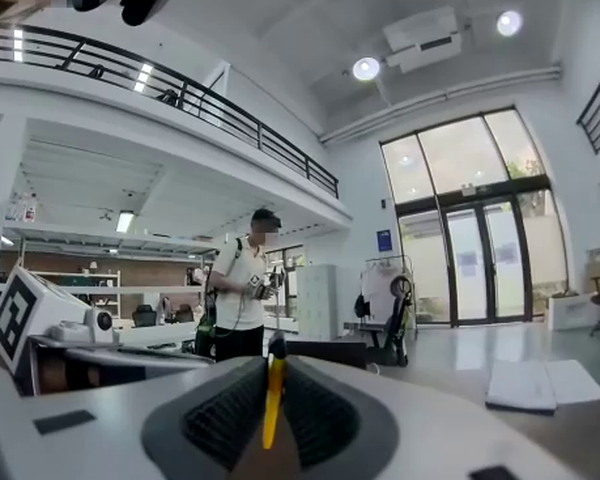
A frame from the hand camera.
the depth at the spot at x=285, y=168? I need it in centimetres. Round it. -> The depth is 257 cm.
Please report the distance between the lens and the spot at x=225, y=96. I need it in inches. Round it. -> Somewhere near 99 in.
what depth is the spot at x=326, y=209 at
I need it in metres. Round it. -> Roughly 3.44 m from the viewpoint.
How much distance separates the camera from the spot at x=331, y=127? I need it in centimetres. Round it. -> Looks like 479 cm.
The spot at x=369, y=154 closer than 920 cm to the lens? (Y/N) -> Y
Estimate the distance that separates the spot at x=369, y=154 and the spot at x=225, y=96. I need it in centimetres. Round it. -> About 327 cm, straight-line.
